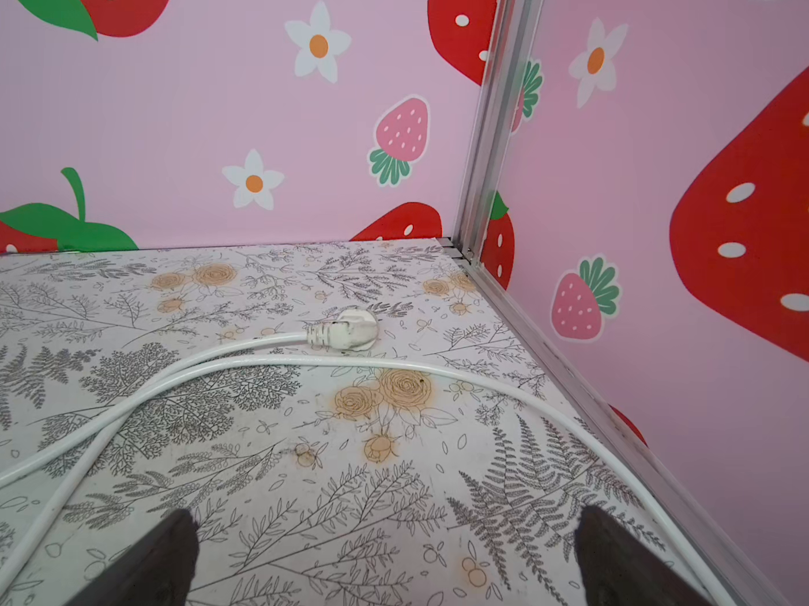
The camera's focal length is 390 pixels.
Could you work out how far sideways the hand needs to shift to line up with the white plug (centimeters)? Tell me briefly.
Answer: Roughly 2.5 centimetres to the left for the white plug.
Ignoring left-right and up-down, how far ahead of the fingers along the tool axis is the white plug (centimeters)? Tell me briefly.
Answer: Around 18.8 centimetres forward.
